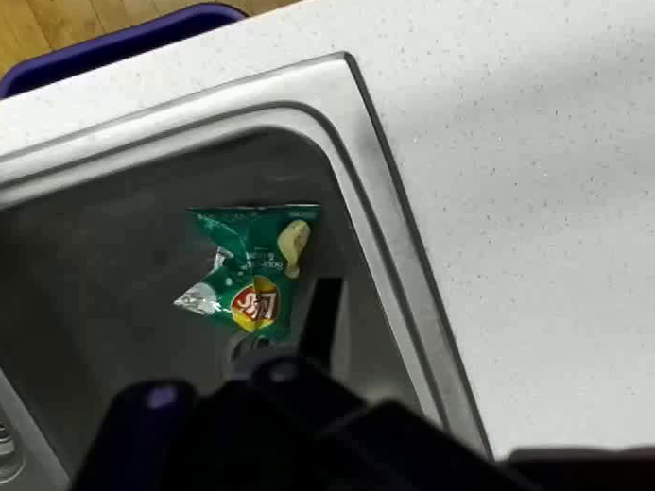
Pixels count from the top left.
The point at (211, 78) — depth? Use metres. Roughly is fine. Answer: Roughly 0.54 metres from the viewpoint.
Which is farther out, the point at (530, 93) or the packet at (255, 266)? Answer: I'd go with the packet at (255, 266).
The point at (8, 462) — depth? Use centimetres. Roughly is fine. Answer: Looks like 92 centimetres.
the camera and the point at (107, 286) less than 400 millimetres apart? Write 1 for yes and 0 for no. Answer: 0
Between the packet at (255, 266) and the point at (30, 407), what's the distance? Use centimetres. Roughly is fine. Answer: Roughly 25 centimetres.
